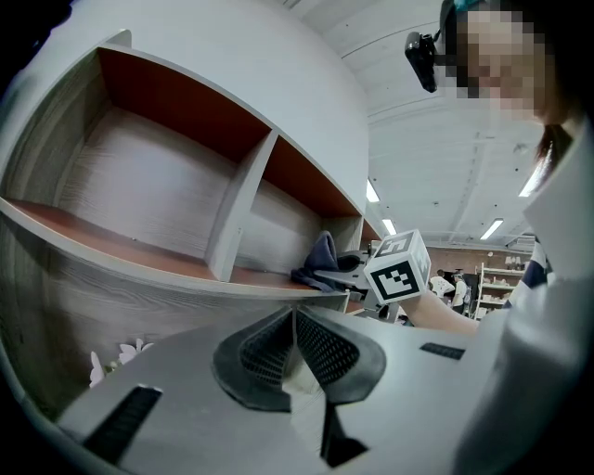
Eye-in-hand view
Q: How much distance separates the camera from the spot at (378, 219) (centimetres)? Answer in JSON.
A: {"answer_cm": 378.2}
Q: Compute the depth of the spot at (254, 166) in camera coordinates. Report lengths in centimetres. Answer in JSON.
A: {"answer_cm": 15.7}
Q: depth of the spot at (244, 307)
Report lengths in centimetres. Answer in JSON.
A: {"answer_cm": 28.2}
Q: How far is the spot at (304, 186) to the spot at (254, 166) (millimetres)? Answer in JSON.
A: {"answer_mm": 162}
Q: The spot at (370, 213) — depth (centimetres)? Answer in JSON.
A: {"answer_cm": 348.0}
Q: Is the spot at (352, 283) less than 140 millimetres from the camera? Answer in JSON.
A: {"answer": false}
